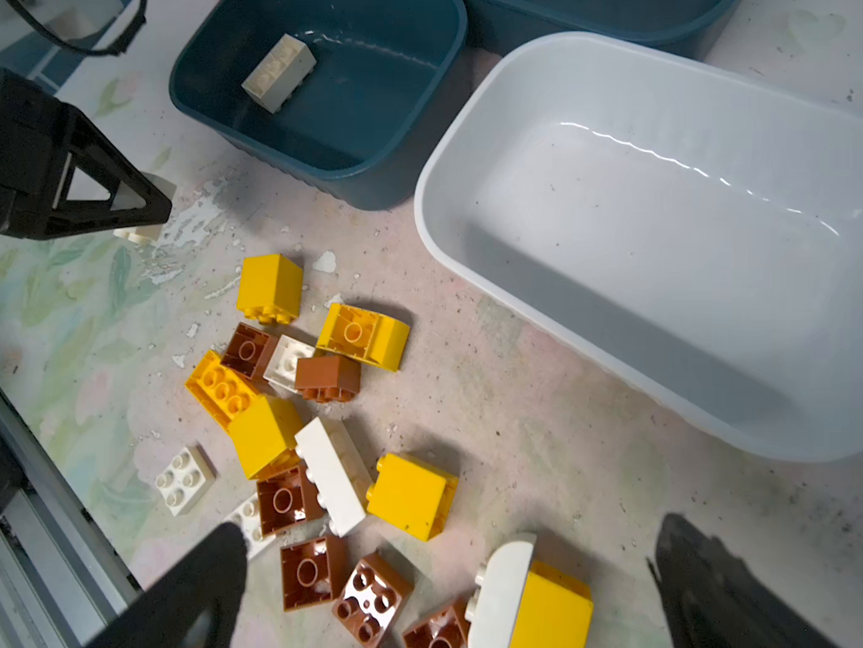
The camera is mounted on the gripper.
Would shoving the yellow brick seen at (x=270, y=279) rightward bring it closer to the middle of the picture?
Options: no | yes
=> yes
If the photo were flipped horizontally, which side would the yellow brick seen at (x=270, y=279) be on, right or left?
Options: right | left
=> right
